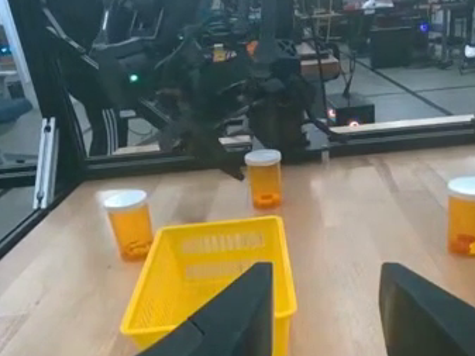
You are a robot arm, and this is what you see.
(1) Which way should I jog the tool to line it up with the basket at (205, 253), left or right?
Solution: Easy: left.
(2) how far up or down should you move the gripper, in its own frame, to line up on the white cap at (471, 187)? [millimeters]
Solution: Move 69mm down.
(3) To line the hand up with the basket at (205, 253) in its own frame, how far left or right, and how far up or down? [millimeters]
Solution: You'd move 86mm to the left and 123mm down.
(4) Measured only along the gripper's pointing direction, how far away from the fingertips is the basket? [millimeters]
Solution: 280mm more.
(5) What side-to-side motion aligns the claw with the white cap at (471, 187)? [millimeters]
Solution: 158mm to the right.
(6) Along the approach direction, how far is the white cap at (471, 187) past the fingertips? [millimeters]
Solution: About 310mm.
